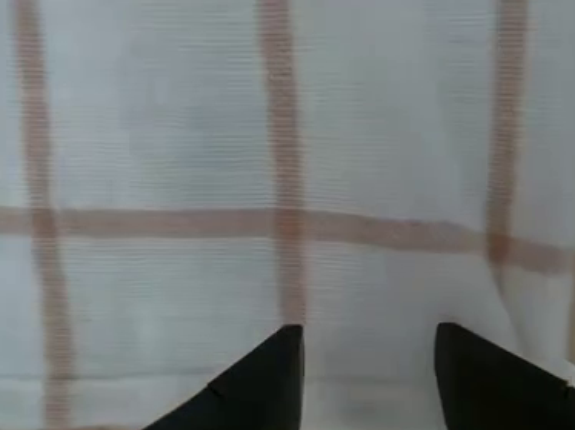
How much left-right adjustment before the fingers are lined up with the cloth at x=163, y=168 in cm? 5.0 cm to the left
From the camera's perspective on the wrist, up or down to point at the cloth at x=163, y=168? up
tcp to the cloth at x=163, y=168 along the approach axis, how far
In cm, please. around 2.4 cm
